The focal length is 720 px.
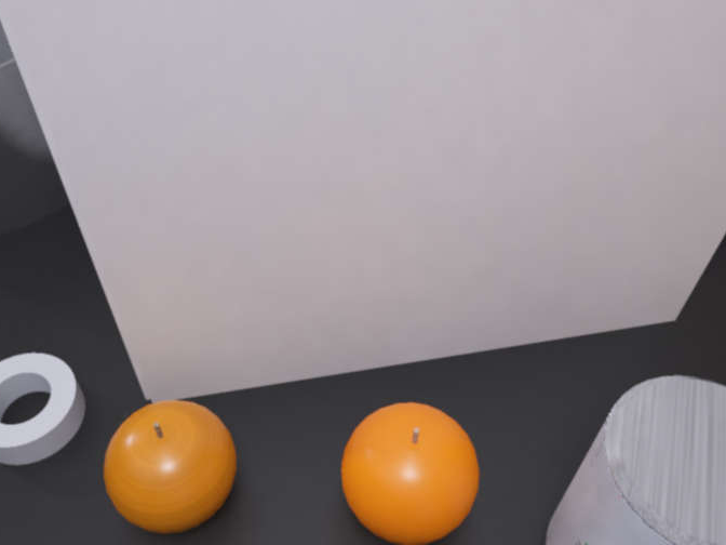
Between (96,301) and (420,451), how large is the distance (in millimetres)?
236

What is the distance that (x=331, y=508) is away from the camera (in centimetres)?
35.9

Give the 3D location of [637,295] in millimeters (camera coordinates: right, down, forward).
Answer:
(157, 13, 415)

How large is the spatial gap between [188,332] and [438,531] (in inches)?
5.97

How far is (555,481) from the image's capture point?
0.372 meters

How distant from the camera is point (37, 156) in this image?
0.457m

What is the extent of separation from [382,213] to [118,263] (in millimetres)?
118

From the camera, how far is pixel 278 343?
37.8cm

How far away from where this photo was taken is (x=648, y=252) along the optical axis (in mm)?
385

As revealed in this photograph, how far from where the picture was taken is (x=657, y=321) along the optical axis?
1.446ft

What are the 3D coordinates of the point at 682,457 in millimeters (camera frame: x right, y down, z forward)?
(115, 67, 262)

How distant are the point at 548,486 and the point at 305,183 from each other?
0.202 m

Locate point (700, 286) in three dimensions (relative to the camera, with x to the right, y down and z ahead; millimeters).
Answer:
(215, 9, 463)

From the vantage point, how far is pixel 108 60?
0.785ft

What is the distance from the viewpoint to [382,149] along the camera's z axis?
0.294 m

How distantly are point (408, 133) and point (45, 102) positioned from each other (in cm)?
13.6

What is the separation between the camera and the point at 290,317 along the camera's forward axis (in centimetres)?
36.3

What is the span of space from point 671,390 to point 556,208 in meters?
0.103
